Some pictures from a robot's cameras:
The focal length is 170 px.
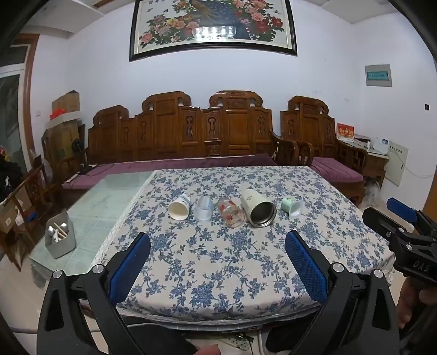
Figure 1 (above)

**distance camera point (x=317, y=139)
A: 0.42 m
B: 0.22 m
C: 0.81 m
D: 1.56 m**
D

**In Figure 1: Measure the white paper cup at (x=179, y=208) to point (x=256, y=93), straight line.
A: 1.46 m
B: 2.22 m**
A

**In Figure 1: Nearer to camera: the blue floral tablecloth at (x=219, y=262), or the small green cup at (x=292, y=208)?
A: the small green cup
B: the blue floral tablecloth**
B

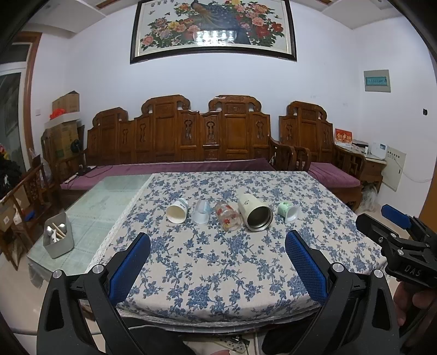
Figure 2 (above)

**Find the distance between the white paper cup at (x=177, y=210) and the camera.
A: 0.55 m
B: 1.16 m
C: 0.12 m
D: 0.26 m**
A

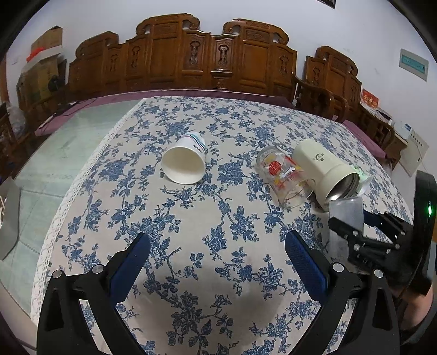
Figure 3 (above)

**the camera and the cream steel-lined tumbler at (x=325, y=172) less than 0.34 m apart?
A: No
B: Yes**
B

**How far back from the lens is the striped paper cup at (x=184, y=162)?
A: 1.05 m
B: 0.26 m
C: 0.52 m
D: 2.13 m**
B

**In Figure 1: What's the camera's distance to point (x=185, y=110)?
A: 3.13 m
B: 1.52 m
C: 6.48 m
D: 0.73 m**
B

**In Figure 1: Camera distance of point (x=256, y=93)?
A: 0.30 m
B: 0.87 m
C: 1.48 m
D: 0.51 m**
C

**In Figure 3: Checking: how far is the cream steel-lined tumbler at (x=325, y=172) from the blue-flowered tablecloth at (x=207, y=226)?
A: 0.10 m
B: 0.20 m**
B

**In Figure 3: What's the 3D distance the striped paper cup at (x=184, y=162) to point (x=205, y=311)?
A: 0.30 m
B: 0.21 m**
B

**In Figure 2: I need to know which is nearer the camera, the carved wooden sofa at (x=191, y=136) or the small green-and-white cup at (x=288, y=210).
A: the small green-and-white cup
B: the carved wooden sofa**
A

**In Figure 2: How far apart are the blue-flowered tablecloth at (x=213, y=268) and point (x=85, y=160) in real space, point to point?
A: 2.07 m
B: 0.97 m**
A

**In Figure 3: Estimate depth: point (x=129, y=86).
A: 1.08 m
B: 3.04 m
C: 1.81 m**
A

